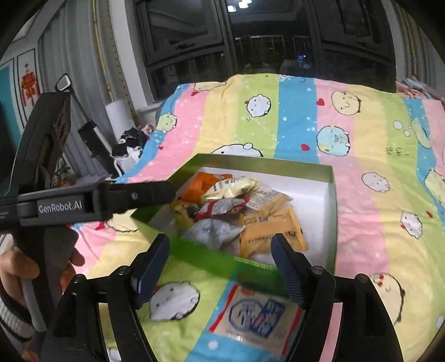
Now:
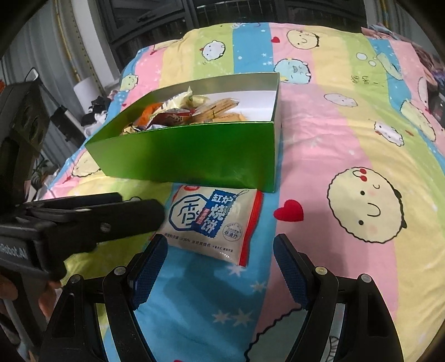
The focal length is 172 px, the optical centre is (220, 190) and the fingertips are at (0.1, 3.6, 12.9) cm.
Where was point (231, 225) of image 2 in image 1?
[280, 331]
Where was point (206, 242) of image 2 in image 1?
[261, 341]
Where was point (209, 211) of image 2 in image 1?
[264, 317]
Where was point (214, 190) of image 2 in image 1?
[268, 300]
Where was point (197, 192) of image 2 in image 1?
[253, 298]
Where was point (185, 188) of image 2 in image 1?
[242, 291]
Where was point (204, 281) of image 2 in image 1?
out of view
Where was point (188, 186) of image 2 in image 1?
[244, 288]
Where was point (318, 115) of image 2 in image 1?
[356, 210]
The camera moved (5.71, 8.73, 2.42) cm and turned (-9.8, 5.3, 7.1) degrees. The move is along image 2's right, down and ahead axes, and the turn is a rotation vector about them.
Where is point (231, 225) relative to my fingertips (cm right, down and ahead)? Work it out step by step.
In image 1: (280, 331)
Lens distortion: too large to triangulate
Estimated depth ≈ 13.1 cm
Right of the camera = (x − centre x) × depth / focal length = (231 − 220) × 13.1 / 172 = 0.8 cm
Down from the camera = (y − centre y) × depth / focal length = (225 − 190) × 13.1 / 172 = 2.7 cm
Offset = (right, down, depth) − fingertips = (0.8, 2.7, 13.1) − (0.1, 3.6, 12.9) = (0.7, -0.9, 0.2) cm
Between the fingers? yes
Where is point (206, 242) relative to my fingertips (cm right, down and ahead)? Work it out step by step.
In image 1: (261, 341)
Lens distortion: too large to triangulate
Estimated depth ≈ 12.7 cm
Right of the camera ≈ -1.1 cm
Down from the camera ≈ 4.0 cm
Offset = (right, down, depth) − fingertips = (-1.1, 4.0, 12.7) − (0.1, 3.6, 12.9) = (-1.2, 0.4, -0.2) cm
Between the fingers? yes
